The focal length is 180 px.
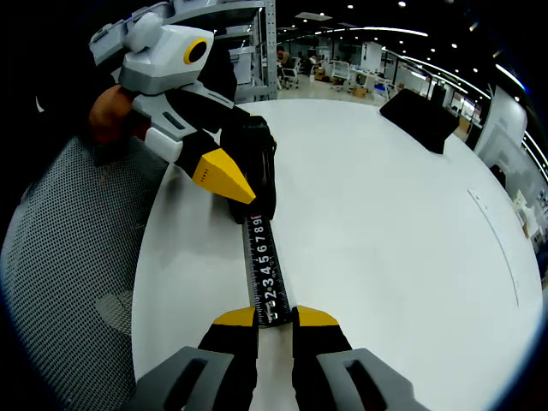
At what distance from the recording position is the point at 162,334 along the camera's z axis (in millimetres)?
109

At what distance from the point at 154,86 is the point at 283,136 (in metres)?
0.23

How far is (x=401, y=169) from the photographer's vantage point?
9.64 inches

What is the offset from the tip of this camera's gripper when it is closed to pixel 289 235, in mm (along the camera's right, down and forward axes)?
(9, -44, 46)

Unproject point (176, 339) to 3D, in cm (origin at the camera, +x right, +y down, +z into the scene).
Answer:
(-8.2, 10.1, 10.9)

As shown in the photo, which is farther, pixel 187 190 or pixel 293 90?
pixel 293 90

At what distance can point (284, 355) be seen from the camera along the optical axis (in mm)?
105

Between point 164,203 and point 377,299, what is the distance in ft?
0.86

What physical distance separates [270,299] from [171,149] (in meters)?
0.13

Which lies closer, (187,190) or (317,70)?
(187,190)

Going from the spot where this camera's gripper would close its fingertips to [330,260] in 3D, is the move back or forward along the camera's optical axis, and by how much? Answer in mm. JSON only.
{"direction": "forward", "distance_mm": 29}

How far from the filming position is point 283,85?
294.0 cm

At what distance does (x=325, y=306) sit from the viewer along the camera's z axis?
129 millimetres

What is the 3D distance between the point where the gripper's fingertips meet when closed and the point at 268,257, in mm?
34

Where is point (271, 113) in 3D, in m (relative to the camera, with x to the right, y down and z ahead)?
(-0.009, -0.245, 0.377)

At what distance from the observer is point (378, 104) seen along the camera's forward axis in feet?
8.84

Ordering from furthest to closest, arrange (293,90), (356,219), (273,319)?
(293,90) → (356,219) → (273,319)

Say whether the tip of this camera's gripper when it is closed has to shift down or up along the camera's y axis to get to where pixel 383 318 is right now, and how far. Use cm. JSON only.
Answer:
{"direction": "down", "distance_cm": 2.5}

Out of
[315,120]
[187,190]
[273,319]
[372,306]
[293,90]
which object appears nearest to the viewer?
[273,319]

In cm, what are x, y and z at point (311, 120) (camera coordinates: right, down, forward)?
(7.7, -21.1, 34.9)

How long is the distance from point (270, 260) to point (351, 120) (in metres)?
0.40

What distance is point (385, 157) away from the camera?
0.27 m

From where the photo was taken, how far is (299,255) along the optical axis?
6.24 inches

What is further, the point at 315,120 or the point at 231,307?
the point at 315,120

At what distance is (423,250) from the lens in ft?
0.50

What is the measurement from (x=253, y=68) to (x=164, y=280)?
47.56 inches

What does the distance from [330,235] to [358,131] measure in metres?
0.28
